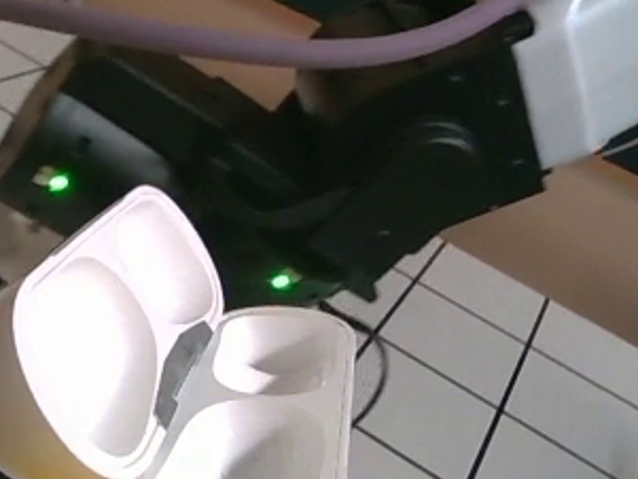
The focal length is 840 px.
point-to-point distance point column 225, row 66–the charging case located at column 244, row 433:
32.0 inches
range to the charging case located at column 244, row 433:
3.5 inches
farther target (point column 282, row 174, point column 263, row 369):
point column 282, row 174
